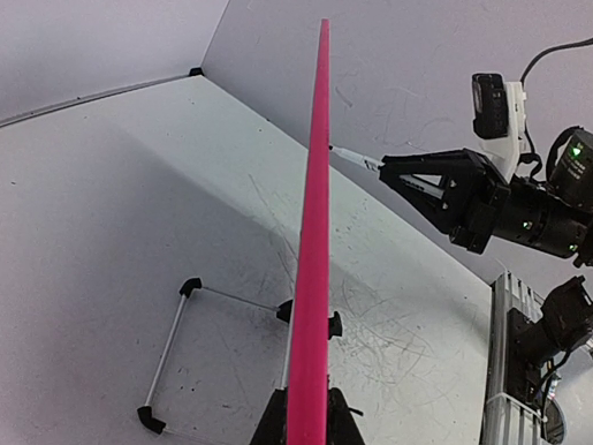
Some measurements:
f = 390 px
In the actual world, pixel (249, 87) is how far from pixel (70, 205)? 18.3 inches.
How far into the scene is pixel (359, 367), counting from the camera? 16.0 inches.
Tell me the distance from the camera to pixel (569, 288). 17.9 inches.
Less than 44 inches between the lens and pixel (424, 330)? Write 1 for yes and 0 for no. 1
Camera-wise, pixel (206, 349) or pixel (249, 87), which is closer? Pixel (206, 349).
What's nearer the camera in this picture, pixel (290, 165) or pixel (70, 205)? Pixel (70, 205).
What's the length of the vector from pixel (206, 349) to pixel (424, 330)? 11.7 inches.
